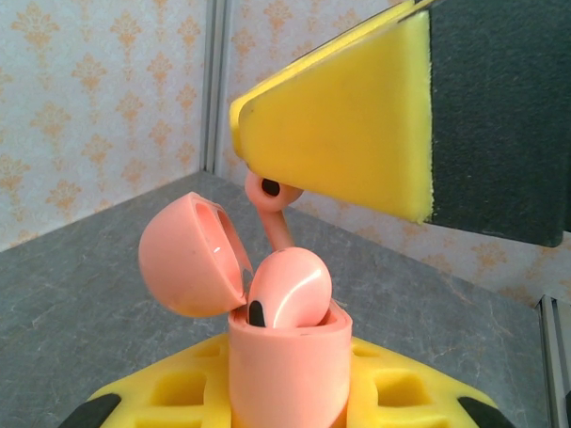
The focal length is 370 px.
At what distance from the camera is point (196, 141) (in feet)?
2.756

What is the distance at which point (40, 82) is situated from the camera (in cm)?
50.9

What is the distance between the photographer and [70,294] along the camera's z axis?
465 mm

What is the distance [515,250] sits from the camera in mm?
628

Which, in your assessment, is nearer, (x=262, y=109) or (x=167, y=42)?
(x=262, y=109)

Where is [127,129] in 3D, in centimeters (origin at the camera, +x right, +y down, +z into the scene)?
(-28.5, -15.2, 66.3)

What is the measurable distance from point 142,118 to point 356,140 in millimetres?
697

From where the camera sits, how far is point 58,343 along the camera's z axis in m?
0.402

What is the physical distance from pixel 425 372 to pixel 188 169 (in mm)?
833

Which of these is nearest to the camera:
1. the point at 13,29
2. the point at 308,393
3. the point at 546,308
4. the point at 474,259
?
the point at 308,393

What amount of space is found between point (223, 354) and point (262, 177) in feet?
0.124

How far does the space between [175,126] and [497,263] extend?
66.9 cm

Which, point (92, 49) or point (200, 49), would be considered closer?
point (92, 49)

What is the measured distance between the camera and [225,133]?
84.0 cm

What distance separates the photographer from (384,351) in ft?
0.246

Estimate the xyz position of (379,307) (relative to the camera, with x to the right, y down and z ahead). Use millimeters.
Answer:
(138, 136, 541)

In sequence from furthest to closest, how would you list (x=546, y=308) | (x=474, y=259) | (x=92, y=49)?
(x=474, y=259)
(x=546, y=308)
(x=92, y=49)

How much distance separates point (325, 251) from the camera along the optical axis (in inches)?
25.25

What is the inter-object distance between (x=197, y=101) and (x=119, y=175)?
23.5 cm

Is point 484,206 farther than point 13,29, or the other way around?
point 13,29

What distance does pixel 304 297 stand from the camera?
0.201ft

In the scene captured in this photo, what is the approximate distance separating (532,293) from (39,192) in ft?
2.720

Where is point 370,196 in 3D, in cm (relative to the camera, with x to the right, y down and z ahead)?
(1.6, -0.3, 6.9)
